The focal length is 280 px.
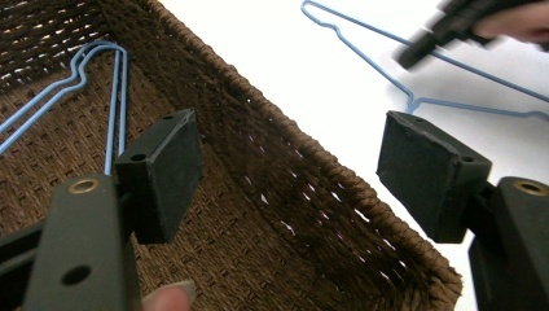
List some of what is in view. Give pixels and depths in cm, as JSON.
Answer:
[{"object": "basket wall", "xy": [311, 195], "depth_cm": 15.8}]

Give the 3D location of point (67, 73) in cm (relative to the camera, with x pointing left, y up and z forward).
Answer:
(21.9, 8.7, 29.5)

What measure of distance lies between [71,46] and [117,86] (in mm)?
75

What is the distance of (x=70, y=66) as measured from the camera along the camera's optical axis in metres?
0.280

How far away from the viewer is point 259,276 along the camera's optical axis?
20.9 cm

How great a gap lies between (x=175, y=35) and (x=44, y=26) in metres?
0.194

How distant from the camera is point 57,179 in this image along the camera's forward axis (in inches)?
9.22

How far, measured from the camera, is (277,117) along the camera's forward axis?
0.143 m

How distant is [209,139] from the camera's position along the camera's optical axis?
0.854 ft

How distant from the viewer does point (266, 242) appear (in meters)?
0.223

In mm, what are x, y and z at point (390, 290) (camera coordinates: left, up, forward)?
(-60, -70, 144)

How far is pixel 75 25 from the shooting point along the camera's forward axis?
293 mm

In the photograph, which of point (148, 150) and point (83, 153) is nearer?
point (148, 150)

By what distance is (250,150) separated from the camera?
19.3 centimetres

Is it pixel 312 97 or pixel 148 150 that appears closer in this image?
pixel 148 150

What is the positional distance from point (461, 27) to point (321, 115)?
0.152m

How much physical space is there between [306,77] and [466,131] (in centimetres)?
19.1

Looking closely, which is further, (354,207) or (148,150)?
(354,207)
